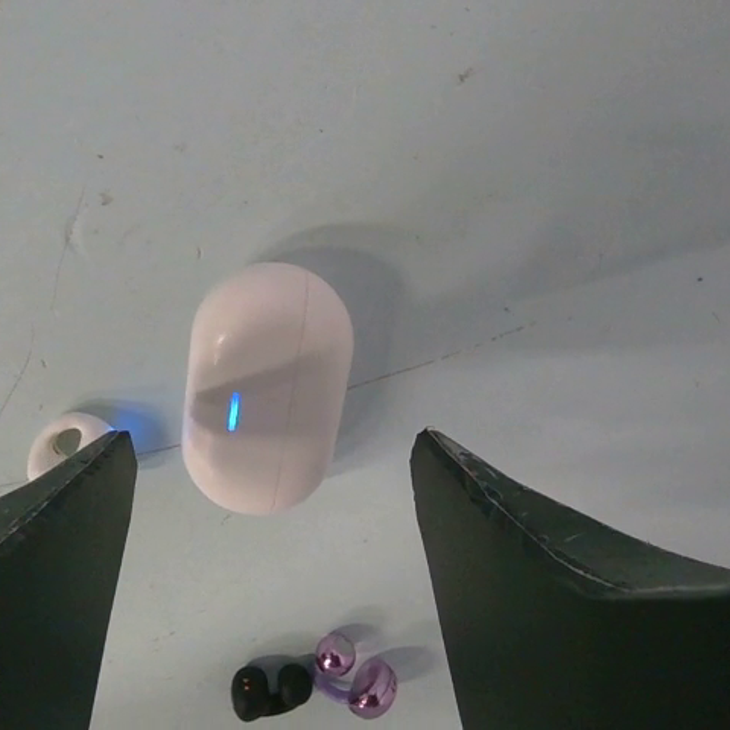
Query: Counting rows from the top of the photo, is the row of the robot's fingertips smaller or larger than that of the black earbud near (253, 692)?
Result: smaller
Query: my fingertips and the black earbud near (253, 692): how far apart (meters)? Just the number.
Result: 0.109
